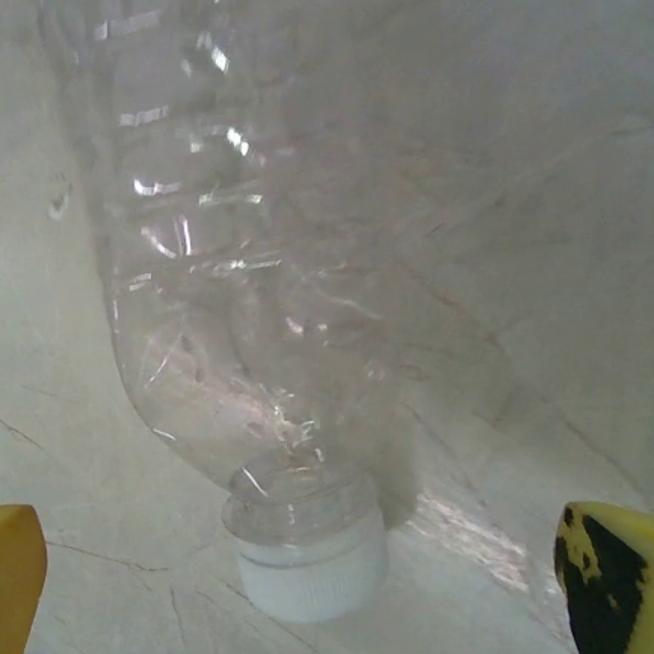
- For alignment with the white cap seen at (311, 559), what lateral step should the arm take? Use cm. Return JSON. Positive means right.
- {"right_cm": 0.3}
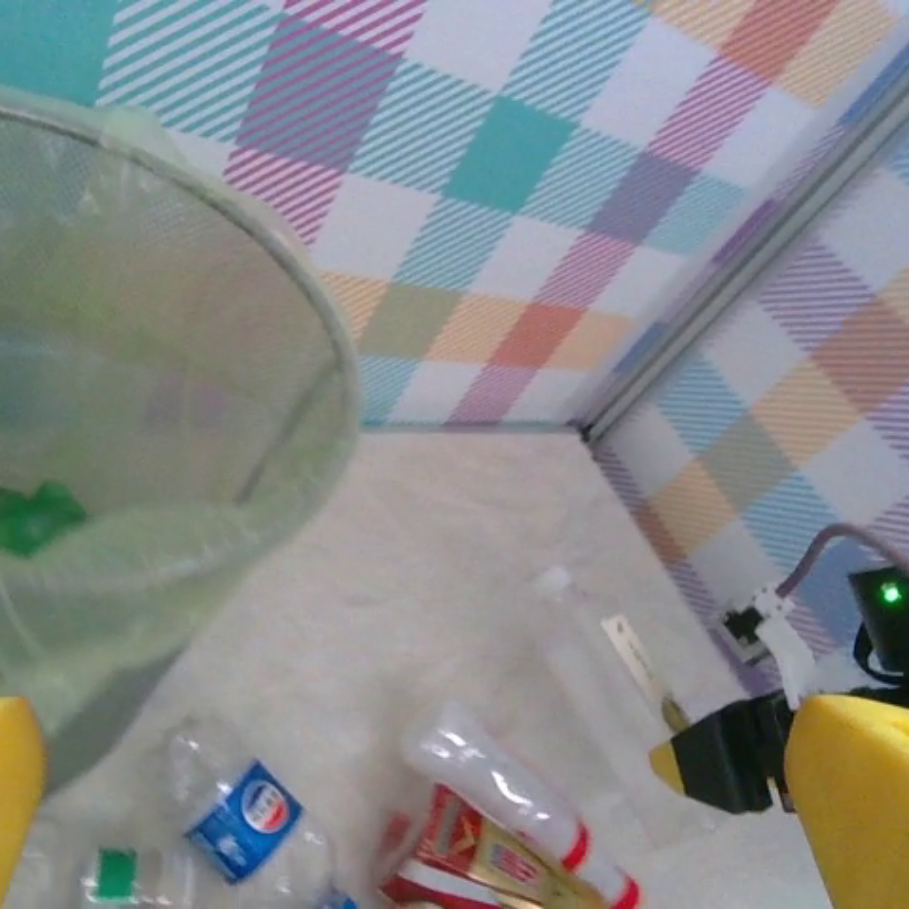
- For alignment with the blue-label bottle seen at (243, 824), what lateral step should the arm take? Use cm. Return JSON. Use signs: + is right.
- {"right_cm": -9.1}
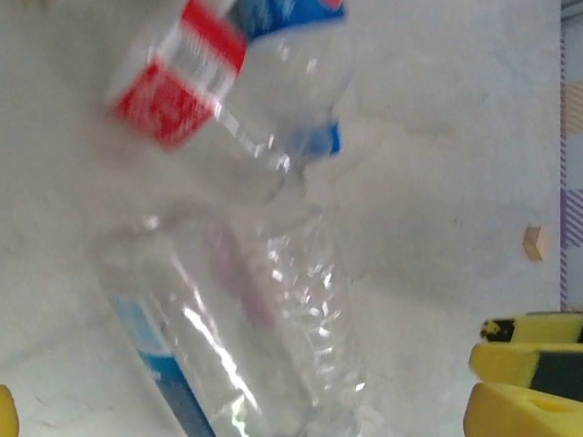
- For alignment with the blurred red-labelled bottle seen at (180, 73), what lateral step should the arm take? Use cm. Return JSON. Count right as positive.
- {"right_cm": -2.1}
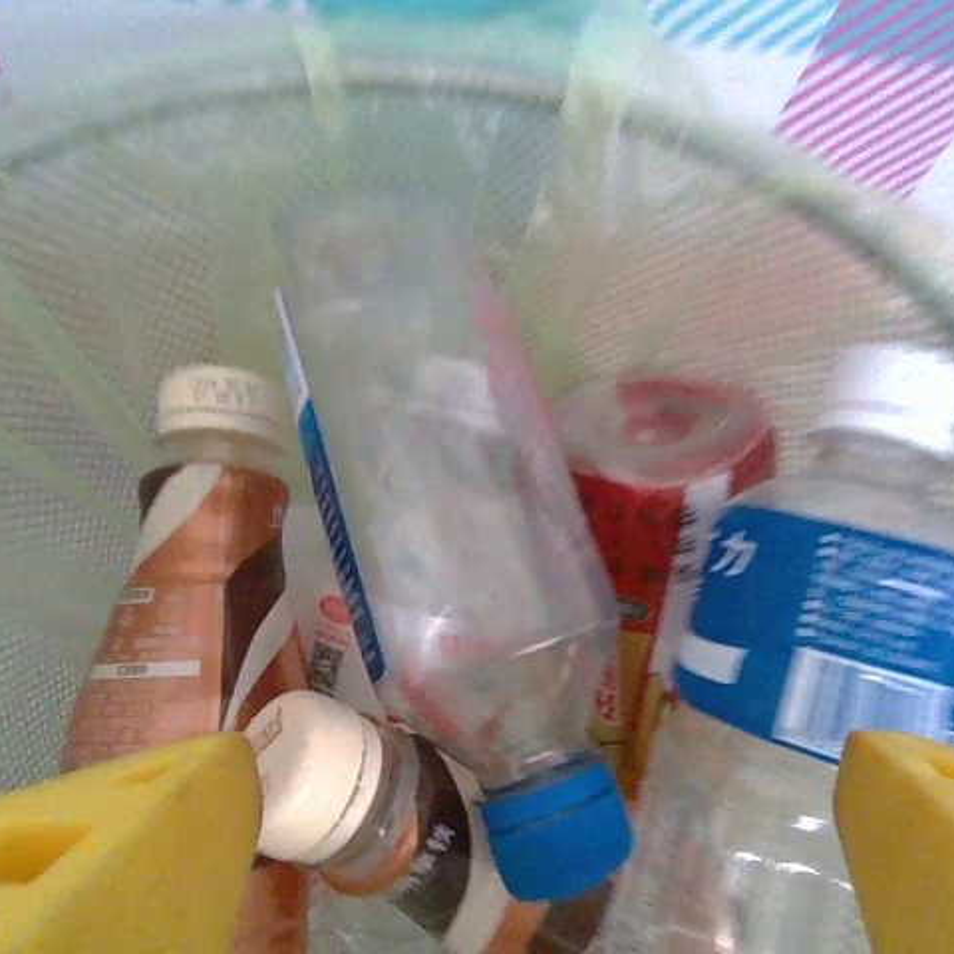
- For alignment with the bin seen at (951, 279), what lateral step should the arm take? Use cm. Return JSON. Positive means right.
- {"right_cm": 9.4}
